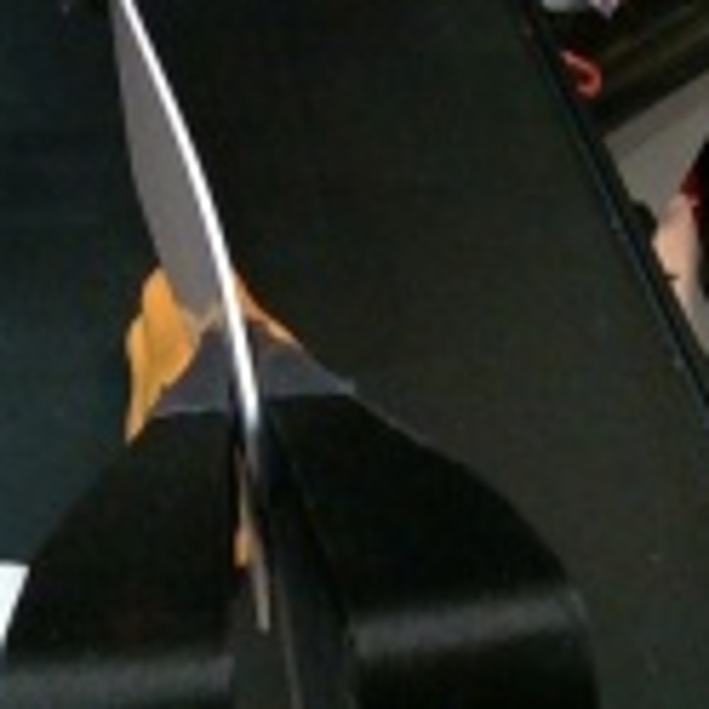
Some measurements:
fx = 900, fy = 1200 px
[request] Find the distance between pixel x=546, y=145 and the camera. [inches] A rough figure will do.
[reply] It's 14 in away.
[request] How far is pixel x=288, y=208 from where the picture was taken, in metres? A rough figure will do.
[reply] Looks like 0.30 m.
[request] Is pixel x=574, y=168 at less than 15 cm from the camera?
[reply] no
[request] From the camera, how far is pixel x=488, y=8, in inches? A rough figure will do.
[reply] It's 15 in away.
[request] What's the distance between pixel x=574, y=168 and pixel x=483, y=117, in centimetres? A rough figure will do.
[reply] They're about 4 cm apart.
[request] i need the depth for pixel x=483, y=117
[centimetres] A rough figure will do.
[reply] Depth: 35 cm.
